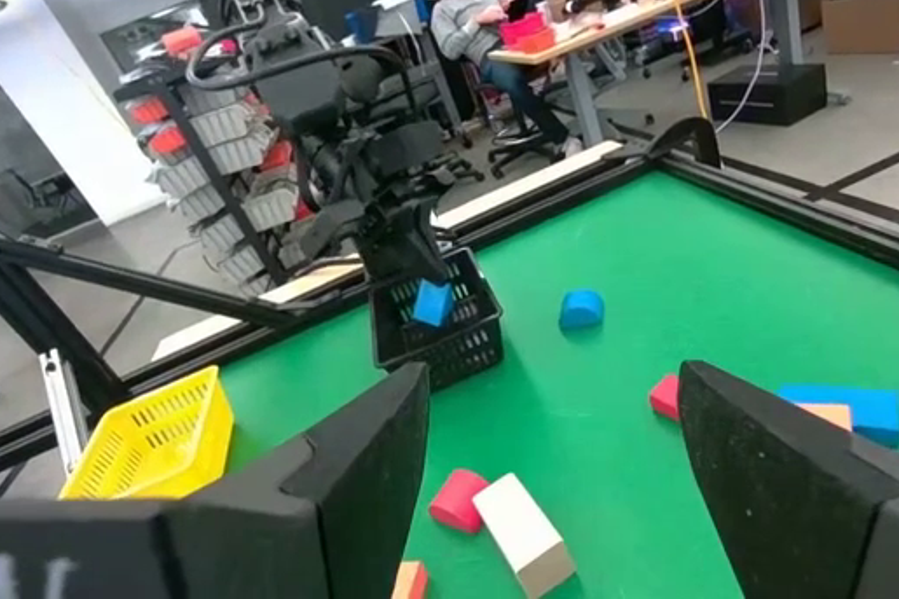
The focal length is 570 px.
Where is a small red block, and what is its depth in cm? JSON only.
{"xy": [452, 510], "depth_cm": 34.2}
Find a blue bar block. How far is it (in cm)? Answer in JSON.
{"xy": [875, 425], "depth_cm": 29.1}
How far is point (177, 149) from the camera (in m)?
2.384
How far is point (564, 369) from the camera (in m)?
0.443
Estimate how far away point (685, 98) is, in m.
3.297
